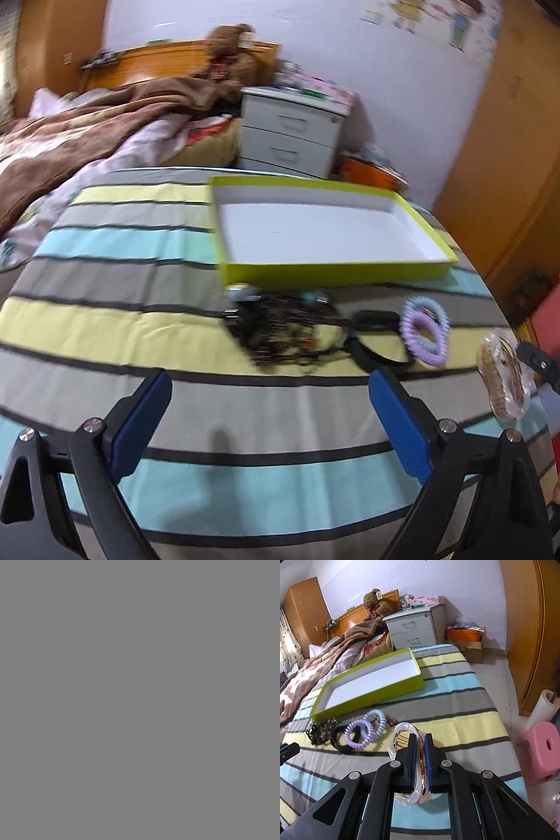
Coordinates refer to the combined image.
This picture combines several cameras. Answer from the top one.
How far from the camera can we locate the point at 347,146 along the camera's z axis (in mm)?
1262

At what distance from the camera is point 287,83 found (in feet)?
3.05

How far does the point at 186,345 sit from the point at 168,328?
0.066 feet

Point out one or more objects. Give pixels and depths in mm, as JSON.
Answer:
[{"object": "striped cloth", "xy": [110, 319], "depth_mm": 165}]

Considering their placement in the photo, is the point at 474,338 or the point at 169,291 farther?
the point at 474,338

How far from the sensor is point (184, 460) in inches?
4.51

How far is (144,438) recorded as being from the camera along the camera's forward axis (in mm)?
72

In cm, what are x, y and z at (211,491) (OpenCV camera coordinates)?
(-3.6, 11.4, 10.5)

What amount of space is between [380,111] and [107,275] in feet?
4.69

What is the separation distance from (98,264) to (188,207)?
0.12m

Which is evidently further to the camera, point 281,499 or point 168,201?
point 168,201

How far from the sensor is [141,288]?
19.0 centimetres

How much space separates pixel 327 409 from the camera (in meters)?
0.15

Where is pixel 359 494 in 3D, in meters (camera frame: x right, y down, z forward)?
(0.051, 0.128, 0.116)

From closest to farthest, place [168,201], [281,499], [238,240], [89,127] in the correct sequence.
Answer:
1. [281,499]
2. [238,240]
3. [168,201]
4. [89,127]

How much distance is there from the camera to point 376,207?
366 mm

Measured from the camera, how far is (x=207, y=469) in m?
0.11

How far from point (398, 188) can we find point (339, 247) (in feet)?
3.57
